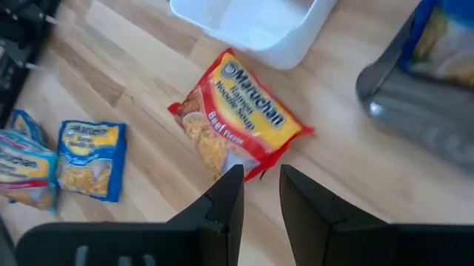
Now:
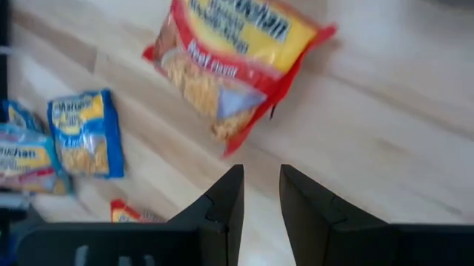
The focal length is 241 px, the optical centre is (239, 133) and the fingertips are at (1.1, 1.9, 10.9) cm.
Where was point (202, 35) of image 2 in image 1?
[222, 109]
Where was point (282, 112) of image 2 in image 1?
[268, 176]
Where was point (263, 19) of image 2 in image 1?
[267, 110]
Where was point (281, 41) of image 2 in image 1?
[277, 128]
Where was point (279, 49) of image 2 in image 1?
[275, 133]
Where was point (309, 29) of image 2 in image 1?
[297, 125]
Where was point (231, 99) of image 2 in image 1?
[234, 160]
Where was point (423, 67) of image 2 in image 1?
[367, 166]
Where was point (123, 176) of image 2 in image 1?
[117, 202]
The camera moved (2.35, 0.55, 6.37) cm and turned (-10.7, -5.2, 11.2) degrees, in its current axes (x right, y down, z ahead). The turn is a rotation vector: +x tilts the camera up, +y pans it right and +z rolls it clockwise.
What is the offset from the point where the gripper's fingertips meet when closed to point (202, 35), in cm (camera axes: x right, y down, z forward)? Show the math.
In image 1: (222, 109)
Lens distortion: small
Without the rotation = (222, 109) rotated by (10.7, 5.2, -11.2) degrees = (235, 64)
Parallax in x = 235 - 202 = 33 px
Pixels from centre = 235 - 239 = -4 px
Depth = (focal length · move right - pixels from centre · move ahead) / parallax = (241 · 2.35 - (-4) · 6.37) / 33 = (566.35 - (-25.48)) / 33 = 591.83 / 33 = 17.9 cm
Right of the camera = (x - centre x) · depth / focal length = (202 - 239) · 17.9 / 241 = -2.7 cm
Down from the camera = (y - centre y) · depth / focal length = (35 - 133) · 17.9 / 241 = -7.3 cm
From the fingertips = (right, down, depth) - fingertips = (-2.7, -7.3, 17.9) - (1.1, 1.9, 10.9) = (-3.8, -9.2, 7.0) cm
Between the fingers? no
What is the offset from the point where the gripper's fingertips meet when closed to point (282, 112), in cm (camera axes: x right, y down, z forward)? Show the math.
In image 1: (268, 176)
Lens distortion: small
Without the rotation = (268, 176) rotated by (10.7, 5.2, -11.2) degrees = (293, 123)
Parallax in x = 293 - 282 = 11 px
Pixels from centre = 293 - 239 = 54 px
Depth = (focal length · move right - pixels from centre · move ahead) / parallax = (241 · 2.35 - 54 · 6.37) / 11 = (566.35 - 343.98) / 11 = 222.37 / 11 = 20.2 cm
Right of the camera = (x - centre x) · depth / focal length = (282 - 239) · 20.2 / 241 = 3.6 cm
Down from the camera = (y - centre y) · depth / focal length = (112 - 133) · 20.2 / 241 = -1.8 cm
From the fingertips = (right, down, depth) - fingertips = (3.6, -1.8, 20.2) - (1.1, 1.9, 10.9) = (2.5, -3.7, 9.3) cm
Between the fingers? no
